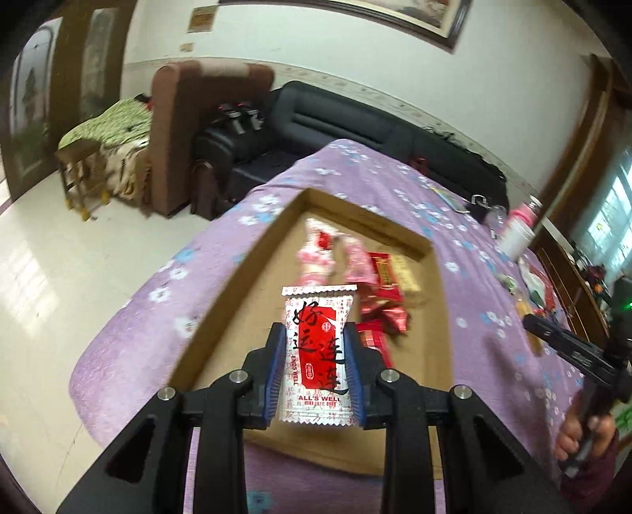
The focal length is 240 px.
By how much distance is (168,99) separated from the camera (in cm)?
78.2

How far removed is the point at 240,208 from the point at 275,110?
4.726 feet

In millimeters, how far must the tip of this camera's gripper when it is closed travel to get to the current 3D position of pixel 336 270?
149

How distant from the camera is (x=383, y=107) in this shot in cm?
142.3

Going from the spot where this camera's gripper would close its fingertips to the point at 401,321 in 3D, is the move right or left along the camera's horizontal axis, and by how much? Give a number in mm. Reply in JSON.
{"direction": "right", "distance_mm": 83}

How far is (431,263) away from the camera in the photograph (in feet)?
1.025

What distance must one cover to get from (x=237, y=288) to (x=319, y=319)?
0.354 ft

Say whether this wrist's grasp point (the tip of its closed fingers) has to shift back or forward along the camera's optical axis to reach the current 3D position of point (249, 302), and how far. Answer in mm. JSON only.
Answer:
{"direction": "forward", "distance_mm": 84}

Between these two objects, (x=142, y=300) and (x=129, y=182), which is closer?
(x=142, y=300)

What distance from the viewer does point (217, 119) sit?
3.469 feet

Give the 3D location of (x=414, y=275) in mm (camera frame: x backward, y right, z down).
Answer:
(-321, 141, 14)

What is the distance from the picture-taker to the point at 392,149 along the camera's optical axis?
53.34 inches

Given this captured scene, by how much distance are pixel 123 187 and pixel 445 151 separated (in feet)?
6.945

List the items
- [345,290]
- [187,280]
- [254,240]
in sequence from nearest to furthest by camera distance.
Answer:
1. [345,290]
2. [187,280]
3. [254,240]

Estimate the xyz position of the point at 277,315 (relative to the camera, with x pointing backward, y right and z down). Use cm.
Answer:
(-21.4, -3.3, 4.5)

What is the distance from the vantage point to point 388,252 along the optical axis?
1.062 ft

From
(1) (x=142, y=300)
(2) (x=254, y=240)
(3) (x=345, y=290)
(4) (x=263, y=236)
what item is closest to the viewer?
(3) (x=345, y=290)

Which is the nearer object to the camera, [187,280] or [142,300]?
[142,300]

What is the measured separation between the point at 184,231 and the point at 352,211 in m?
1.248

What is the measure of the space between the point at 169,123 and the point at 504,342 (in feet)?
4.633

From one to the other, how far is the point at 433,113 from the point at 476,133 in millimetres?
361

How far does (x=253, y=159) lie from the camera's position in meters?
1.233

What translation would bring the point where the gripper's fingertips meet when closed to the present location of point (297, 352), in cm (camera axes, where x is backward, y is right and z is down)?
(2.2, -0.8, 0.6)

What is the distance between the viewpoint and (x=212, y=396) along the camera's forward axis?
0.209ft

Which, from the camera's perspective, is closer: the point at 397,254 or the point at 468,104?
the point at 397,254

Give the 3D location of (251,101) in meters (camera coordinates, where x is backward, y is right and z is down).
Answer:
(-1.309, -0.418, -1.090)

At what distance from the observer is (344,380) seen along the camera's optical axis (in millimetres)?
99
